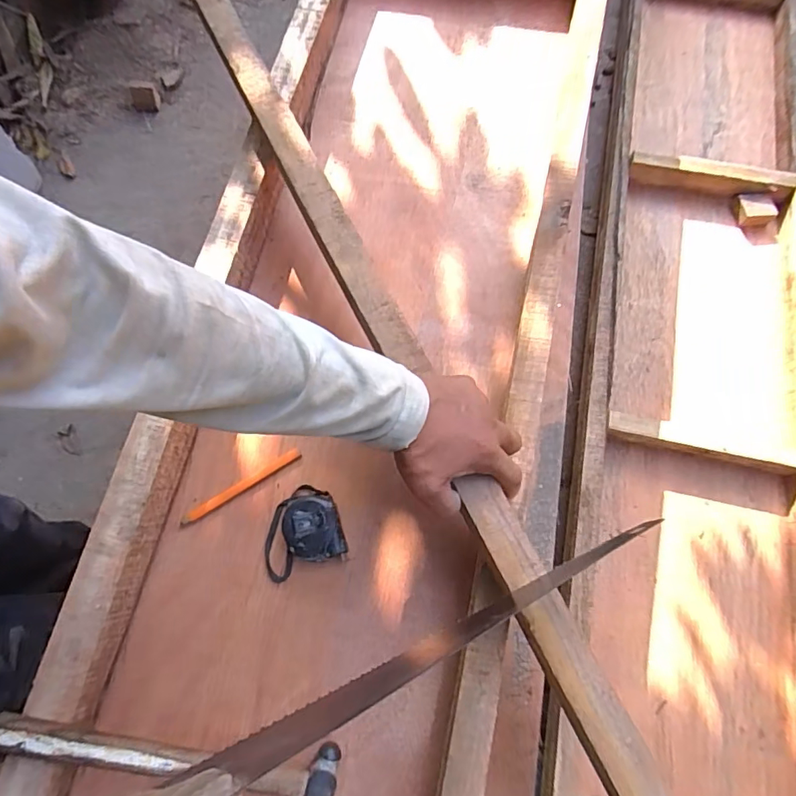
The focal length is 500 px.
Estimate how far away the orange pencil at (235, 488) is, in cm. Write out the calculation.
Opposite edges: (181, 523), (300, 453)
Physical size across the line of sight ≈ 15.3 cm
Size in pixels = sqrt((300 - 181)^2 + (523 - 453)^2) = 138 px
Depth = focal length * physical size / size in pixels = 500 * 15.3 / 138 = 55.4 cm
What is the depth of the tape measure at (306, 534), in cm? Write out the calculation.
Opposite edges: (263, 549), (340, 517)
Physical size across the line of sight ≈ 8.6 cm
Size in pixels = sqrt((340 - 263)^2 + (549 - 517)^2) = 83 px
Depth = focal length * physical size / size in pixels = 500 * 8.6 / 83 = 51.8 cm
